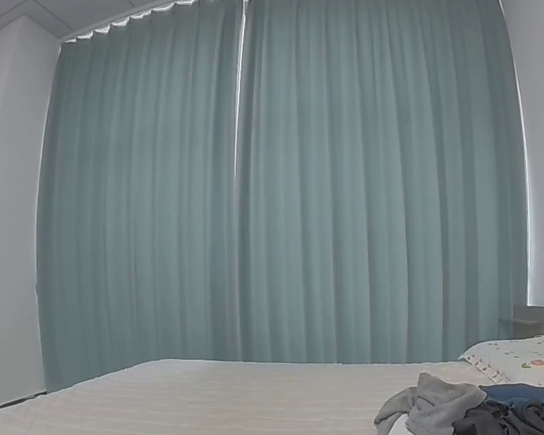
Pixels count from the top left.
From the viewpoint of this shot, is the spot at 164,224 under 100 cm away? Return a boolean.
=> false
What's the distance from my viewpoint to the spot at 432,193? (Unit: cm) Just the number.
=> 190.8
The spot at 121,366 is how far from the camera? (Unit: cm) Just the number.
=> 222.1
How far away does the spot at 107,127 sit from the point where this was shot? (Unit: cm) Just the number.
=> 260.9
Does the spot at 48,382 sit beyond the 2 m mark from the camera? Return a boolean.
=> true
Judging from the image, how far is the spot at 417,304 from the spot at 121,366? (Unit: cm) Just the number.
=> 194.8
